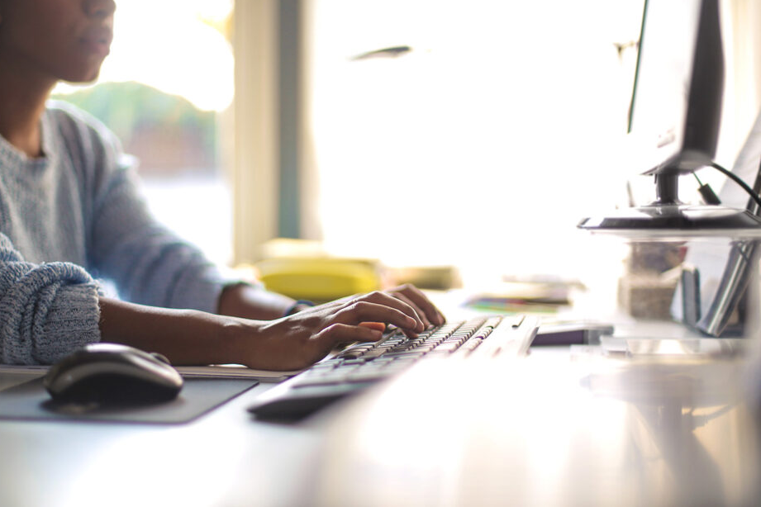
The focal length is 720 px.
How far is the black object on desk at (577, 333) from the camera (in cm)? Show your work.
Edge pixels: (533, 335), (613, 333)
Real size ≈ 10.4 cm
Size in pixels = √((613 − 533)² + (335 − 333)²) = 80 px
Distance from the camera = focal length × real size / size in pixels = 720 × 10.4 / 80 = 93.6 cm
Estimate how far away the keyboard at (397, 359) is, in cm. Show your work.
Edge pixels: (246, 407), (538, 324)
Real size ≈ 27.8 cm
Size in pixels = √((538 − 246)² + (407 − 324)²) = 304 px
Distance from the camera = focal length × real size / size in pixels = 720 × 27.8 / 304 = 65.8 cm
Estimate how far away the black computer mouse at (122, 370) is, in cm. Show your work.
Edge pixels: (44, 379), (183, 380)
Real size ≈ 11.7 cm
Size in pixels = √((183 − 44)² + (380 − 379)²) = 139 px
Distance from the camera = focal length × real size / size in pixels = 720 × 11.7 / 139 = 60.6 cm
